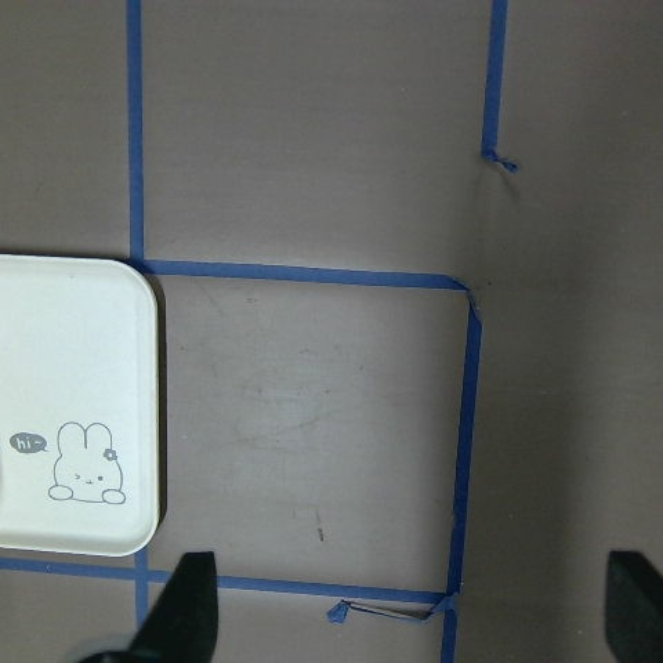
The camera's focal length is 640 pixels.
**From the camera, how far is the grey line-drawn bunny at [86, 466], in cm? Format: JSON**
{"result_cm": 48.3}

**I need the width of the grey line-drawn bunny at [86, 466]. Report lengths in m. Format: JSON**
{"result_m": 0.047}

